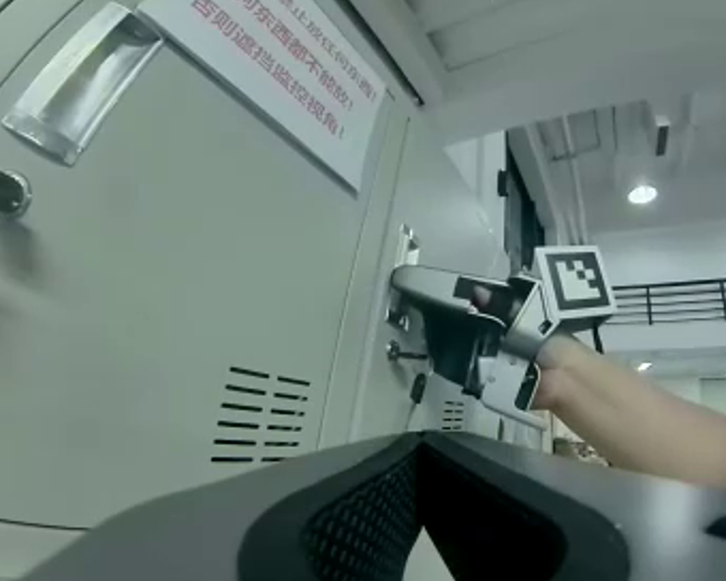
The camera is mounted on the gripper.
(1) Determine whether the surface at (667, 285) is located at a distance greater than 200 centimetres from the camera. Answer yes or no.
Solution: Yes
(2) depth of the surface at (671, 203)
Don't use digits.
Solution: Four hundred eleven centimetres
(3) The surface at (319, 285) — depth? Don't use digits.
Solution: Twenty-five centimetres
(4) How much distance separates the camera from the surface at (176, 436)? Don't use digits.
Solution: Sixteen centimetres
(5) From the camera, how far is the surface at (603, 154)? Don't use digits.
Solution: Three hundred ninety-six centimetres
(6) What depth does the camera see the surface at (517, 171) at? Don't use digits.
Solution: Four hundred thirty-six centimetres
